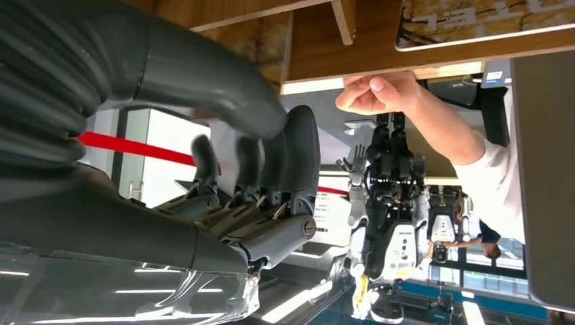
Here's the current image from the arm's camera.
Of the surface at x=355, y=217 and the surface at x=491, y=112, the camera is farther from the surface at x=355, y=217.
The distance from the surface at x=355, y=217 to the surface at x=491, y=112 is one hundred three centimetres.
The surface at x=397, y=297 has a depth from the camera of one hundred ninety-seven centimetres.
